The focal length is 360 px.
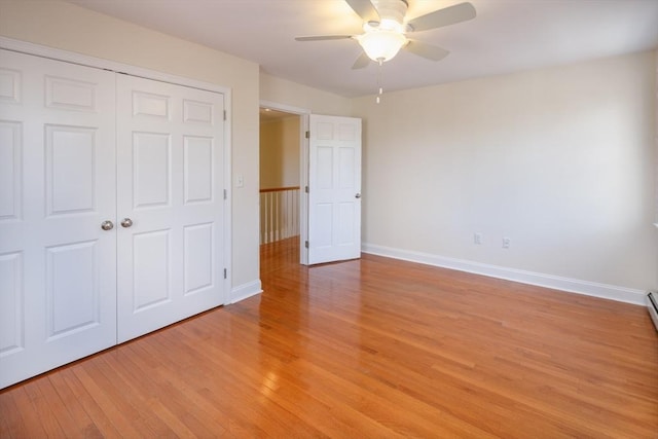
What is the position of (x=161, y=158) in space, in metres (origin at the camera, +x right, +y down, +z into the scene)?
(-1.34, -0.49, 2.91)

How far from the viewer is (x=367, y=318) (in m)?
3.22

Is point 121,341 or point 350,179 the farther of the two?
point 350,179

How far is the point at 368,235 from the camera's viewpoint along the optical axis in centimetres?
571

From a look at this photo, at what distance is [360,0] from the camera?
1939 mm

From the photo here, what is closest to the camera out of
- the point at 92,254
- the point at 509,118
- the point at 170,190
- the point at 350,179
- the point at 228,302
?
the point at 92,254

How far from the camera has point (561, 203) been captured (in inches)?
154

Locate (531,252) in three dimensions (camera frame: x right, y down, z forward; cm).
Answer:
(234, 38, 418)

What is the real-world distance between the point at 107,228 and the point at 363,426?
216 centimetres

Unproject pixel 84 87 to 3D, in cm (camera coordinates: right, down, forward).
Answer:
(-164, -89, 243)

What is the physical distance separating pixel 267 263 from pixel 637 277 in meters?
4.19

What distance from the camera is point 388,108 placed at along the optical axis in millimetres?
5289

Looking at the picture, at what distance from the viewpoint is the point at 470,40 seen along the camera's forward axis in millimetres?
3088

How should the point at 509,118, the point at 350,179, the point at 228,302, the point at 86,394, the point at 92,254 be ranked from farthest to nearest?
the point at 350,179
the point at 509,118
the point at 228,302
the point at 92,254
the point at 86,394

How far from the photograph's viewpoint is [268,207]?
665 centimetres

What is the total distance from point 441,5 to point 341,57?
1.28 metres

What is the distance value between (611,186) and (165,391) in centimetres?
430

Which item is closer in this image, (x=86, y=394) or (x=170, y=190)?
(x=86, y=394)

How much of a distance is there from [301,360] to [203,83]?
96.7 inches

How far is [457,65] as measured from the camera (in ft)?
12.5

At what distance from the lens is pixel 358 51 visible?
3.36 meters

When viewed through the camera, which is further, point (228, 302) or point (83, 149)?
point (228, 302)

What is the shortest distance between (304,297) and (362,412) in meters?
1.86
